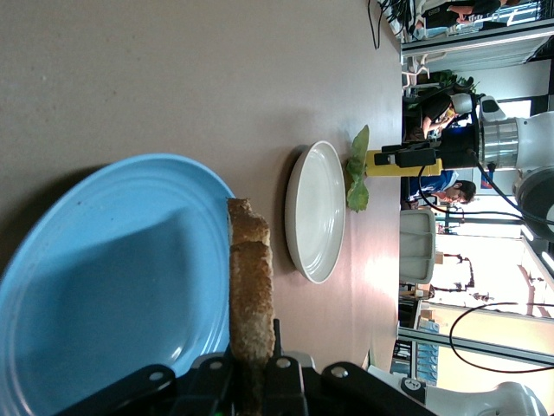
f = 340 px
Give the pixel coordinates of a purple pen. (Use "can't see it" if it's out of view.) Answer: can't see it
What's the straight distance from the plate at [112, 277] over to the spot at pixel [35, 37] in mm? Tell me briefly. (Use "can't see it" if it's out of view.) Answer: The distance of the plate at [112, 277] from the spot at pixel [35, 37] is about 131 millimeters.
